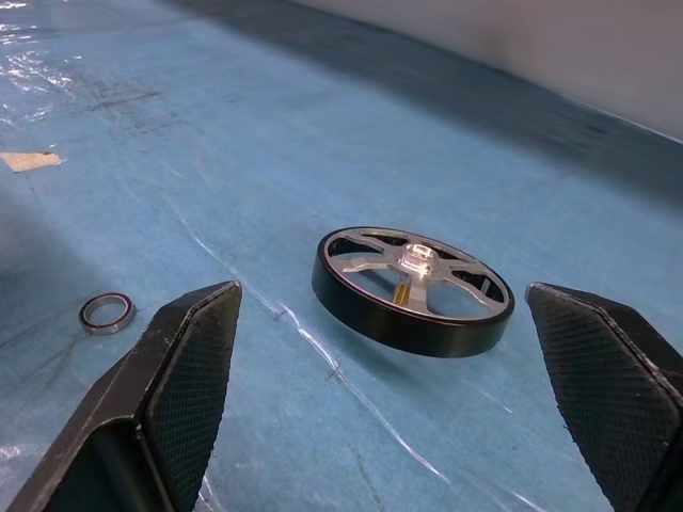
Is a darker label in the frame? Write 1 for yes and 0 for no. 0
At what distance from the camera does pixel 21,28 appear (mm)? About 420 millimeters
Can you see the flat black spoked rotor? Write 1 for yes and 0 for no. 1
